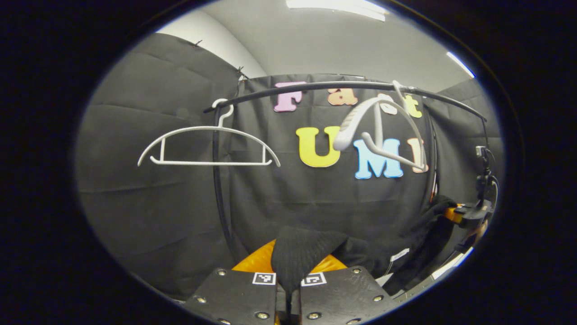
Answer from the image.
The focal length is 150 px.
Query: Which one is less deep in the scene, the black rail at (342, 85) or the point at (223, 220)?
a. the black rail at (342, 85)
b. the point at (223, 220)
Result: a. the black rail at (342, 85)
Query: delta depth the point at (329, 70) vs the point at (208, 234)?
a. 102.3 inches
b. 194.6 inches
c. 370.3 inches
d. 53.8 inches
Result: d. 53.8 inches
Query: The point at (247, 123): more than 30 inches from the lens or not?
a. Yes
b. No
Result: a. Yes
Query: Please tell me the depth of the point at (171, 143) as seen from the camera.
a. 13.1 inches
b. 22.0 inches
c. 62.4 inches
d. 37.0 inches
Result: b. 22.0 inches
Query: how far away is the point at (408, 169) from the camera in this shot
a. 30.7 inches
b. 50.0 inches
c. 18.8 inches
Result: a. 30.7 inches
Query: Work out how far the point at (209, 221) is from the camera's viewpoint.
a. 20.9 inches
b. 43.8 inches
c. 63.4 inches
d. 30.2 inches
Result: d. 30.2 inches
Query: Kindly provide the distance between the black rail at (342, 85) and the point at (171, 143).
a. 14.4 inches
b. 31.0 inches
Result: b. 31.0 inches
